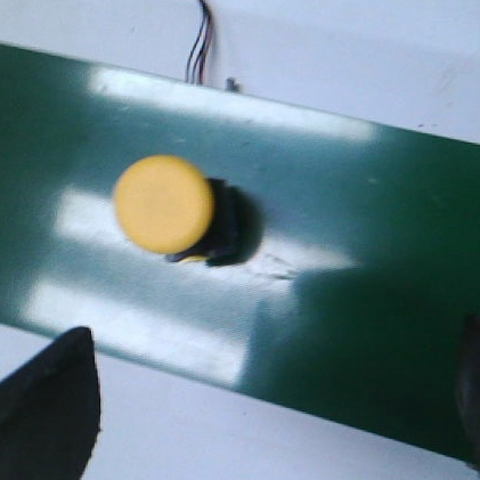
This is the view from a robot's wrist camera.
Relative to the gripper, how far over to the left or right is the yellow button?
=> left by 4.1 cm
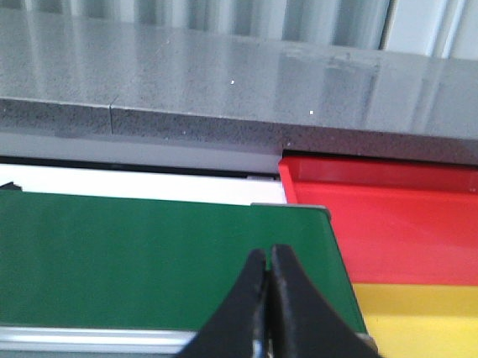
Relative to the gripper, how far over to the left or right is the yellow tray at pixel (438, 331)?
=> right by 14.9 cm
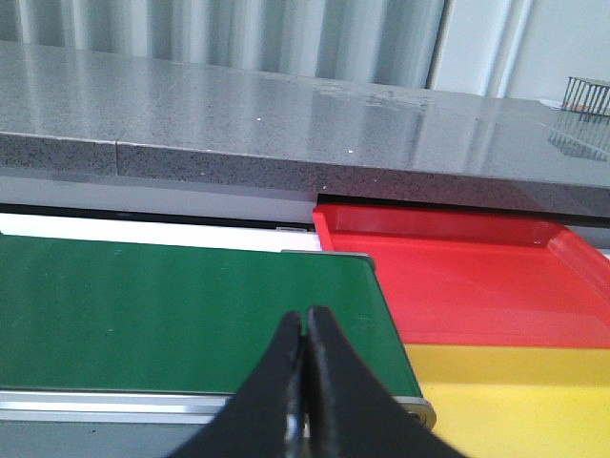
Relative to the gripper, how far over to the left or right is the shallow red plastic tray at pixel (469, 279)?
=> right by 17.5 cm
